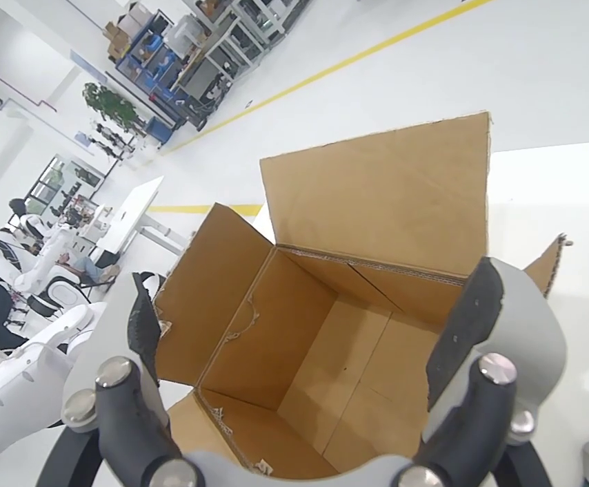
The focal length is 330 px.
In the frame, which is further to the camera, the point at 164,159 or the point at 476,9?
the point at 164,159

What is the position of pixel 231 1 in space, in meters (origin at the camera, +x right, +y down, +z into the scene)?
(-0.863, -3.246, 4.471)

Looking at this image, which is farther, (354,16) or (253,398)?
(354,16)

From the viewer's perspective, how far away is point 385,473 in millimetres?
57

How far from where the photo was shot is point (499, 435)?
63mm

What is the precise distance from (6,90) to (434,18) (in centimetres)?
721.6

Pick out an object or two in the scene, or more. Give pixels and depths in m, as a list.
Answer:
- box (373, 208): 0.312 m

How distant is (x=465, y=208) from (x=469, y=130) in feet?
0.18

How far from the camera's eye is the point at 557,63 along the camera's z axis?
4.150ft

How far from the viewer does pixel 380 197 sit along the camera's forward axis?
30.1cm

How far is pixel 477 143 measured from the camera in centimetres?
21.6

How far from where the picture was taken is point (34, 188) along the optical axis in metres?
6.03

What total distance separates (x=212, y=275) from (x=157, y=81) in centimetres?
573.4

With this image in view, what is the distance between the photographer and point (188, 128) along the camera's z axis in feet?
18.44

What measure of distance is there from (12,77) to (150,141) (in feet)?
8.61

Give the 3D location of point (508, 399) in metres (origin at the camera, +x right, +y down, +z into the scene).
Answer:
(0.047, 0.034, 0.067)

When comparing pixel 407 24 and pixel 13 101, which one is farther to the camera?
pixel 13 101

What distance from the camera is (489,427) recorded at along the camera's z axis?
0.210 ft
